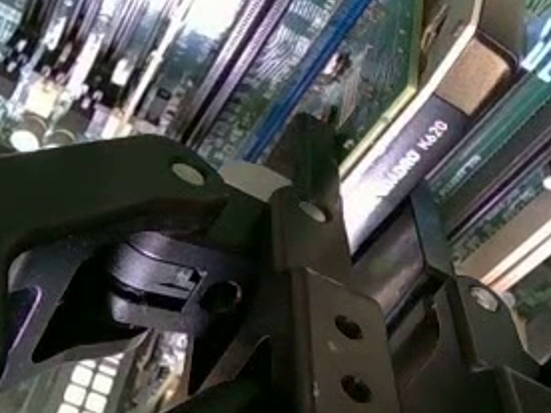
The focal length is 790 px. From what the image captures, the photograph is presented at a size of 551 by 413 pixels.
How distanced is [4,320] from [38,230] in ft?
0.05

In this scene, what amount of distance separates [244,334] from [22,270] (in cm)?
3.1

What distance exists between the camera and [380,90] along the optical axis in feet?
0.48

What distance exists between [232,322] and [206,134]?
118 mm

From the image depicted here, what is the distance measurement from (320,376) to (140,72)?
0.15 metres

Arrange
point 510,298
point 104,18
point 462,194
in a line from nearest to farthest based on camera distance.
point 104,18 < point 462,194 < point 510,298

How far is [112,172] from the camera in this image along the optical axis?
102 millimetres

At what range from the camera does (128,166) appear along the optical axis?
10.4cm

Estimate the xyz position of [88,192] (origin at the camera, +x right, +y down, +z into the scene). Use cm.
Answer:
(-2.2, -0.2, 9.6)

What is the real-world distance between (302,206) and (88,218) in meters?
0.04

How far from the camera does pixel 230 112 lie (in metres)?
0.22

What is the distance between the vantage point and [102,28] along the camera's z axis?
208mm

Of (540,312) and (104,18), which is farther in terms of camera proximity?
(540,312)

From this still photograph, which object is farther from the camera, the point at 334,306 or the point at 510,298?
the point at 510,298

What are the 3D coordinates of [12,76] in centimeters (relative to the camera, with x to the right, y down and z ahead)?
(-6.6, -3.3, 20.2)

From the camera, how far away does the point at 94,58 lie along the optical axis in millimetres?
211

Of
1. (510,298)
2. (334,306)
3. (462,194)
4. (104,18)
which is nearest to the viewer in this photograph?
(334,306)

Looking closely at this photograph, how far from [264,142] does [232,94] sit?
17 millimetres

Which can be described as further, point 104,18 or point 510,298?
point 510,298

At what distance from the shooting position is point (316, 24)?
20.0 centimetres

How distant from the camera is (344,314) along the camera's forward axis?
0.308ft

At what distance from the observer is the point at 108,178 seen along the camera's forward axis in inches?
3.94

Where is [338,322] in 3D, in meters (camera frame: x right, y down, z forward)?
(0.008, 0.014, 0.093)
